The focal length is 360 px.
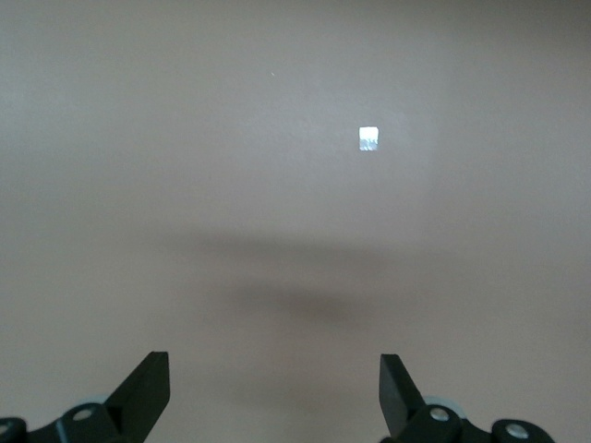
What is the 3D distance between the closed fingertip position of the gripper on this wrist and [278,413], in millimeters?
480

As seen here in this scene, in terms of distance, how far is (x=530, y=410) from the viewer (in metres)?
0.549

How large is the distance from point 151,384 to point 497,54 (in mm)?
558

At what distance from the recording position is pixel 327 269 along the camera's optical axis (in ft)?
1.766

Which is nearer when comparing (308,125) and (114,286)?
(308,125)

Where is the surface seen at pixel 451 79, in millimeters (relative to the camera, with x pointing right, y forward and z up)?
(210, 489, 201)

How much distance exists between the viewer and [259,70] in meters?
0.504

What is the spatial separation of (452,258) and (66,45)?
0.643m

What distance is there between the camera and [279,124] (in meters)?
0.512

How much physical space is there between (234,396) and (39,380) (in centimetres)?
33.2

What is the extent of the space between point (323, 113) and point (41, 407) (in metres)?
0.672

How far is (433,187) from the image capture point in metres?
0.511

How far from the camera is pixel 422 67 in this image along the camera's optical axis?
19.27 inches

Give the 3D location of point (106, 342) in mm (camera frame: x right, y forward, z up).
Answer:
(-312, 579, -191)

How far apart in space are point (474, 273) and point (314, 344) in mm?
263

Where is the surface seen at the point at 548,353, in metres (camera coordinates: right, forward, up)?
(0.378, 0.535, -0.194)

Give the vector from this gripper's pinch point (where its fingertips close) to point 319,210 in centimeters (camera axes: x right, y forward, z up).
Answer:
(4.2, 36.2, 8.4)

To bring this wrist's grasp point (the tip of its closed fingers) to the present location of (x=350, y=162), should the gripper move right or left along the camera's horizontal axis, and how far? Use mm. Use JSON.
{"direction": "right", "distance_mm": 85}

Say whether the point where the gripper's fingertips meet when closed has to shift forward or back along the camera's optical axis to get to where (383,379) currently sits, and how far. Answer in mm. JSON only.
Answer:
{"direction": "back", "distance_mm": 23}

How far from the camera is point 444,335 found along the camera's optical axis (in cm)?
54.1

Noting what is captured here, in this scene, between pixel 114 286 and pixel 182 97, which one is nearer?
pixel 182 97

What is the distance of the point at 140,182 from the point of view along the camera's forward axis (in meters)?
0.538

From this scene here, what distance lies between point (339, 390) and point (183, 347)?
258 millimetres

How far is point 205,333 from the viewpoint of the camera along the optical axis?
0.565m

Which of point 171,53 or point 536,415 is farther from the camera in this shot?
point 536,415
